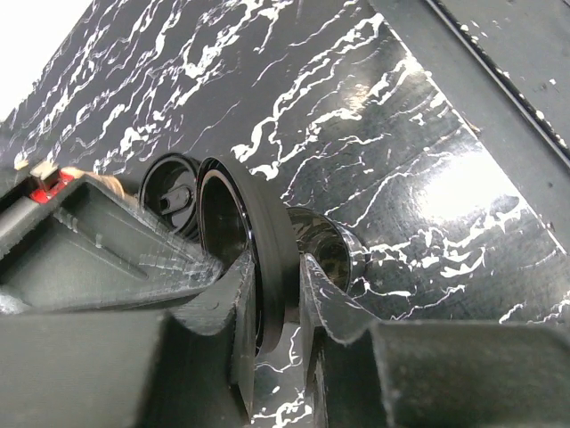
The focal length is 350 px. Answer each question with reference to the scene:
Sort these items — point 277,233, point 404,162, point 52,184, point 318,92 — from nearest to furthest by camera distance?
point 277,233 → point 52,184 → point 404,162 → point 318,92

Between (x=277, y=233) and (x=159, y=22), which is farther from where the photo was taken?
(x=159, y=22)

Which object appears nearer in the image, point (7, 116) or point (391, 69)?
point (391, 69)

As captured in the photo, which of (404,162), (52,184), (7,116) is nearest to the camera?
(52,184)

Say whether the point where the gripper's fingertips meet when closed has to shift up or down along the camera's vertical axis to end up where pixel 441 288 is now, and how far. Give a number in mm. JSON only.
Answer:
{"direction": "down", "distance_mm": 42}

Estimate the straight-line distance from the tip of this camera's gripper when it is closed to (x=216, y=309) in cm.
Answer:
6.7

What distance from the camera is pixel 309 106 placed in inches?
14.46

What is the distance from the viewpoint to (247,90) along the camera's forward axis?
405 millimetres

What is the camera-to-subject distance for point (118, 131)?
508 millimetres

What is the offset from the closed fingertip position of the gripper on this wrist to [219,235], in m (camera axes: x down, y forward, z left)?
(-0.010, 0.027, 0.032)

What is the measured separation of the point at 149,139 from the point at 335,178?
278 millimetres

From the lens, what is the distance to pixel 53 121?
588 millimetres

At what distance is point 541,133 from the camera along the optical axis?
0.275m

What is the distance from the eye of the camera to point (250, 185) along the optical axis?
0.443 feet

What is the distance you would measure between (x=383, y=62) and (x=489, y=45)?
8.9cm

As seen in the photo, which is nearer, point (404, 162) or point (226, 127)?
point (404, 162)

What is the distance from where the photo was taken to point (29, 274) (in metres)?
0.141

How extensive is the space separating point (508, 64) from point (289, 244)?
0.275 m

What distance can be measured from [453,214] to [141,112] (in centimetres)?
42.3

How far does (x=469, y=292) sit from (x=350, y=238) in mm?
111

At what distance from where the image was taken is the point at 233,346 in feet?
0.217

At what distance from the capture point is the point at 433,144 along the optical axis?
0.309 metres

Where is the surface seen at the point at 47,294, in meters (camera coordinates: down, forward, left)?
(0.032, 0.140, 0.097)

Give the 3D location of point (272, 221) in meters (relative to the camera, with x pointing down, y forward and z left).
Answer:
(0.002, 0.130, 0.005)

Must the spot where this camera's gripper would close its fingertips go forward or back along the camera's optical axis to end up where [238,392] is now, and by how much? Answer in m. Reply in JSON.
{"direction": "back", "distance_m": 0.075}

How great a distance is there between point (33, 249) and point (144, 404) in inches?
5.80

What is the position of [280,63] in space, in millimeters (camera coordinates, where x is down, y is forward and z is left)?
(-172, 387, 6)
